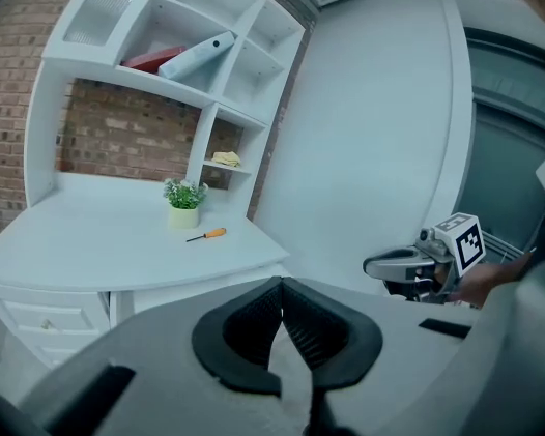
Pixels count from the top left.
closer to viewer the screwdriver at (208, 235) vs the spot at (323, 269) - The screwdriver at (208, 235).
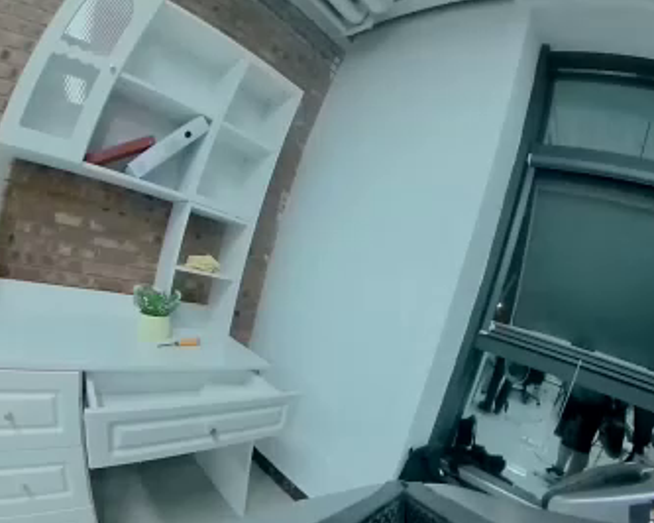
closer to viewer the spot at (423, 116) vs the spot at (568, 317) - The spot at (568, 317).
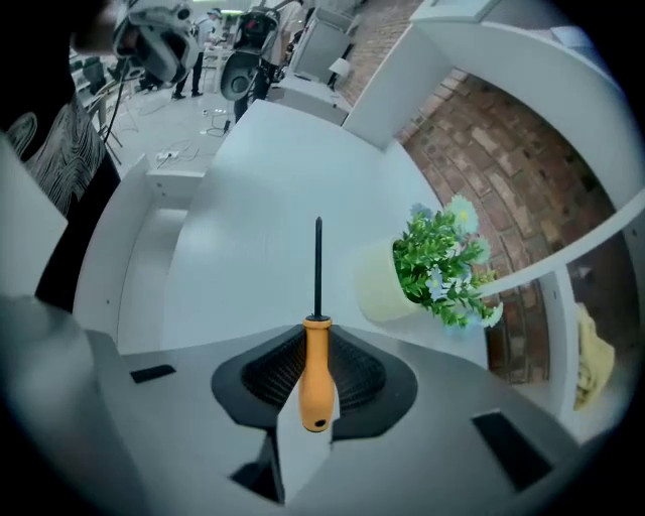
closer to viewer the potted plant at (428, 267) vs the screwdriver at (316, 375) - The screwdriver.
